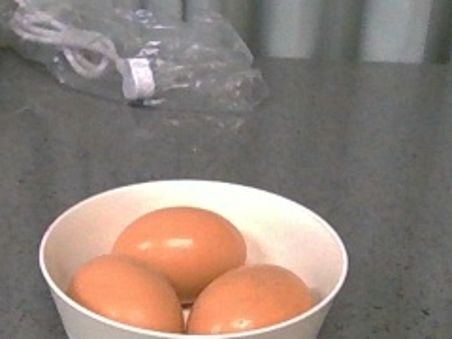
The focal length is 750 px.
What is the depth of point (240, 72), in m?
0.567
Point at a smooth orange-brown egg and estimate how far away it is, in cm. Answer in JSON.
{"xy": [249, 298], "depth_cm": 26.6}
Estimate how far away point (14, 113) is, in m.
0.550
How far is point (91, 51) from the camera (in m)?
0.598
